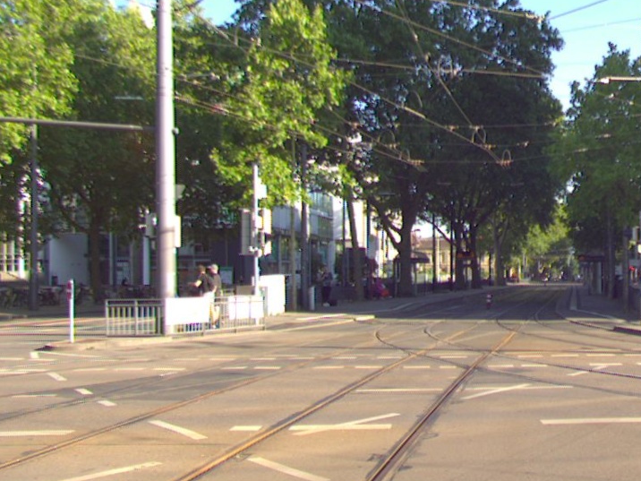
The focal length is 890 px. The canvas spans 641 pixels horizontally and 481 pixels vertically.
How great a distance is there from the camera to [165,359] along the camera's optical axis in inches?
769

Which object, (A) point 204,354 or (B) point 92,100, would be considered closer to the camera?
(A) point 204,354

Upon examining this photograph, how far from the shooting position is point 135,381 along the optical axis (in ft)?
49.9

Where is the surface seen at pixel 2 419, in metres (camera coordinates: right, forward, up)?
(-3.49, 11.14, -1.99)

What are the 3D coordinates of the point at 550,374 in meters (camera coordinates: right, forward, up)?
(3.69, 14.00, -2.12)

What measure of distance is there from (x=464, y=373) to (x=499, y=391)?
116 inches

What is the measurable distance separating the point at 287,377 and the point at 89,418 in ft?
15.1

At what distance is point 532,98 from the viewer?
163 feet

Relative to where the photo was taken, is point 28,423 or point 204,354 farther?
point 204,354

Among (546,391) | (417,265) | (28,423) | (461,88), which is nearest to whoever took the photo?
(28,423)

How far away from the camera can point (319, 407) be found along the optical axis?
36.7ft

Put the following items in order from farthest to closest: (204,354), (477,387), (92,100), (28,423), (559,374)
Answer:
(92,100), (204,354), (559,374), (477,387), (28,423)

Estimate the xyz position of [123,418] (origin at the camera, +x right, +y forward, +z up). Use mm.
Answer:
(-2124, 10712, -1952)

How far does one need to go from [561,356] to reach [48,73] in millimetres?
31262

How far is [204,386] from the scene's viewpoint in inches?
548

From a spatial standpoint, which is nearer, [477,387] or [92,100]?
[477,387]

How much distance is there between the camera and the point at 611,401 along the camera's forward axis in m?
10.5

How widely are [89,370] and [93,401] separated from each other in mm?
5355

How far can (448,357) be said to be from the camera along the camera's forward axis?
18.0 m

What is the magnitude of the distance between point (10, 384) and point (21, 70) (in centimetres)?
2914

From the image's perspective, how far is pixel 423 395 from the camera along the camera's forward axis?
11866 mm

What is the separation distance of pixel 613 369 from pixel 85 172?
135 ft

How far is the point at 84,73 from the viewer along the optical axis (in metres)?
51.5
